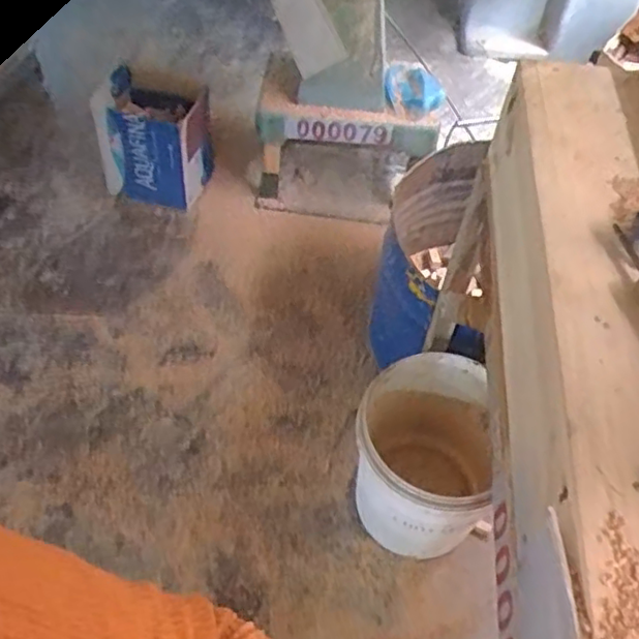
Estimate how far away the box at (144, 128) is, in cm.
171.8
